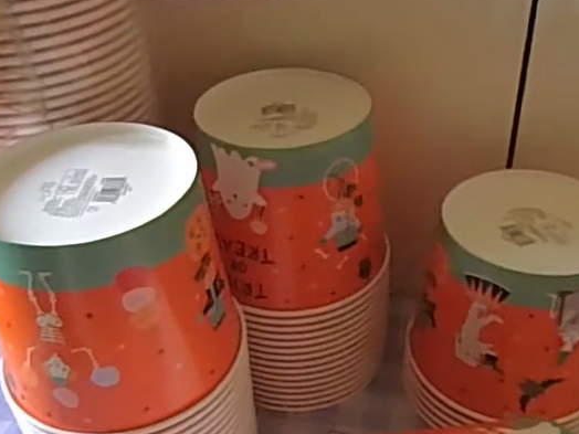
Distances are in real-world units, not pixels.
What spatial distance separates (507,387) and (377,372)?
13.2 centimetres

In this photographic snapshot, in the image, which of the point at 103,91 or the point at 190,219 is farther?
the point at 103,91

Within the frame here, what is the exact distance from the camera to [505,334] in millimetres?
498

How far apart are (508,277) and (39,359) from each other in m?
0.305

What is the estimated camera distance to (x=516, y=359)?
1.665ft

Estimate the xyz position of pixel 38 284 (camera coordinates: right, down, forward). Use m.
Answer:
(-0.132, 0.035, 0.368)

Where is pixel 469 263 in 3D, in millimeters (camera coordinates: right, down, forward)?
(124, 32, 493)

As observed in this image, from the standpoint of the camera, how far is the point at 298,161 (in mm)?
488

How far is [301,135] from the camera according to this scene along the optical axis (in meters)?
0.504

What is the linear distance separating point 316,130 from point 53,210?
0.194m

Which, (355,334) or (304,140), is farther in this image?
(355,334)

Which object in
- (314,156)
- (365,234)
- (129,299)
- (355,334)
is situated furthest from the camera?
(355,334)

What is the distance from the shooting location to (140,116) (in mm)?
532

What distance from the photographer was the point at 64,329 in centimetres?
38.3

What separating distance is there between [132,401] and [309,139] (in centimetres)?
21.2

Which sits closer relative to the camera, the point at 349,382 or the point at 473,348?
the point at 473,348

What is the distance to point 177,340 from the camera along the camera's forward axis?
1.359 ft

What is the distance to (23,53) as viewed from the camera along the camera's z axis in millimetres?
451

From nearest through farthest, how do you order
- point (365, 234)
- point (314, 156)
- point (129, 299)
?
point (129, 299) → point (314, 156) → point (365, 234)

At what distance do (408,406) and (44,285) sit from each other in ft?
1.155

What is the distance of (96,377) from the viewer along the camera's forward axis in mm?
399

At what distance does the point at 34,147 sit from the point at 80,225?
90 millimetres

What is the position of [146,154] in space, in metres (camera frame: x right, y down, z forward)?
(-0.088, -0.039, 0.441)
